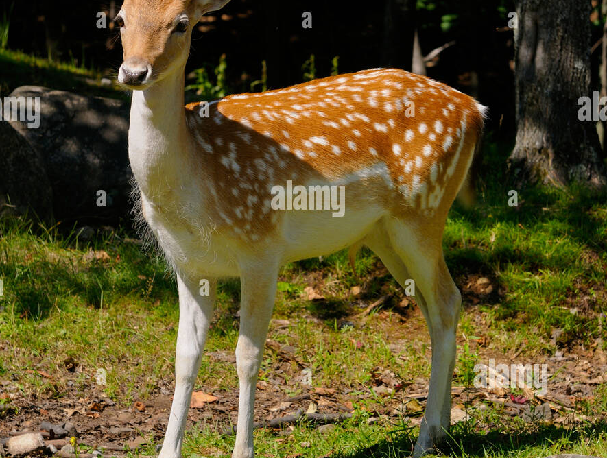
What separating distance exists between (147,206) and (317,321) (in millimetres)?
2921

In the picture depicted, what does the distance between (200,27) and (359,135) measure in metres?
10.2

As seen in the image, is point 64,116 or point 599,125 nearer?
point 64,116

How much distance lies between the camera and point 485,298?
767 centimetres

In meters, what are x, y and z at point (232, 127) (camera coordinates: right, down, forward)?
(-0.39, -0.56, 5.26)

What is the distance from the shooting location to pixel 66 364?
6.71 m

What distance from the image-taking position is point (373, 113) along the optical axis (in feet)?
18.5

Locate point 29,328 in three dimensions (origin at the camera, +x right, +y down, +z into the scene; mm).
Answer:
(-1980, 717, 6926)

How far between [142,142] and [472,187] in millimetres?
2480

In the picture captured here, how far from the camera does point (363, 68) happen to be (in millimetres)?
15415

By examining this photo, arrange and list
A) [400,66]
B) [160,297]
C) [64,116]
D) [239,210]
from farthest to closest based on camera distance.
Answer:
1. [400,66]
2. [64,116]
3. [160,297]
4. [239,210]

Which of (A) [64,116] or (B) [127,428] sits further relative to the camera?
(A) [64,116]

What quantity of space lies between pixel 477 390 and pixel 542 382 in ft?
1.71

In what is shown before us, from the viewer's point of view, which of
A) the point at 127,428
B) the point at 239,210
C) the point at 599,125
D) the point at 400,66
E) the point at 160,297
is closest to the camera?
the point at 239,210

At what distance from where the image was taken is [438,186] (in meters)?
5.71

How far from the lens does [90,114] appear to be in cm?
896

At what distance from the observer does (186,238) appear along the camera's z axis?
16.3ft

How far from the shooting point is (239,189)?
5.05 meters

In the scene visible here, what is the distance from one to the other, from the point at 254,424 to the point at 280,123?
2031 mm

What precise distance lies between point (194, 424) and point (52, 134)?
3.82 metres

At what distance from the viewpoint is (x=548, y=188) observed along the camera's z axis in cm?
865

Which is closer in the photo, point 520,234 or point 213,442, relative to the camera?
point 213,442

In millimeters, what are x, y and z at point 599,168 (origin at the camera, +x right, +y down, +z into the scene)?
(2754, -566, 8895)
